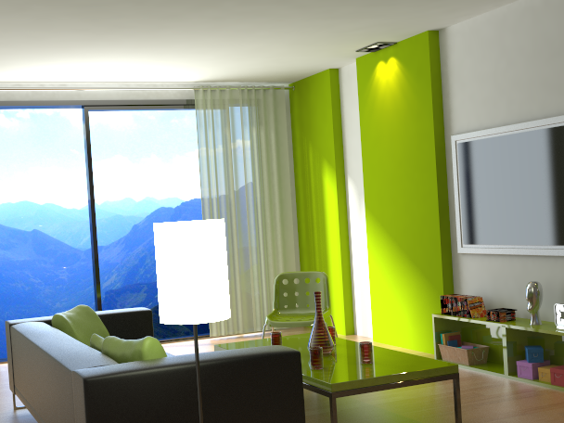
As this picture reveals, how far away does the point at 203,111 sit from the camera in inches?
330

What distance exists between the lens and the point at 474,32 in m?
6.40

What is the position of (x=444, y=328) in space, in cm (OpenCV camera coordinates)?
(128, 93, 661)

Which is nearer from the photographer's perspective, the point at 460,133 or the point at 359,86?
the point at 460,133

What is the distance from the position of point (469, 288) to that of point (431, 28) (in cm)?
208

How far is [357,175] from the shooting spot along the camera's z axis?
8.02m

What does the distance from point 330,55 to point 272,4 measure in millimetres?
2042

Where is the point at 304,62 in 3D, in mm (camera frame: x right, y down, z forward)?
(207, -1386, 7749)

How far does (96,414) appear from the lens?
10.9ft

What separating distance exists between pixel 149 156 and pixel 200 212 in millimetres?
1340

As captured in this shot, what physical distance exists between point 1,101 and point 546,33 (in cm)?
481

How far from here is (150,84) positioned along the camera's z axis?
8296 millimetres

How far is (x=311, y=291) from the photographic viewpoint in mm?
6773

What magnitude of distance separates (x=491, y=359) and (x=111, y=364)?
143 inches

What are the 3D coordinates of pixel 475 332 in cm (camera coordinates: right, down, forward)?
(150, 94, 652)

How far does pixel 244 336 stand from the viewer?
8.50 metres

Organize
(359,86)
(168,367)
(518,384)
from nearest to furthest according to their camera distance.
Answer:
(168,367) → (518,384) → (359,86)

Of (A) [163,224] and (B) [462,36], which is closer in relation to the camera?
(A) [163,224]

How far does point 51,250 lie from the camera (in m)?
13.9

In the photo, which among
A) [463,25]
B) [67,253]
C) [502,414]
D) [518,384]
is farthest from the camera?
[67,253]

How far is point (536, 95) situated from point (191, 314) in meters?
3.65

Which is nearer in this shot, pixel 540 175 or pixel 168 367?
pixel 168 367

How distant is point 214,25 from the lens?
19.6 ft
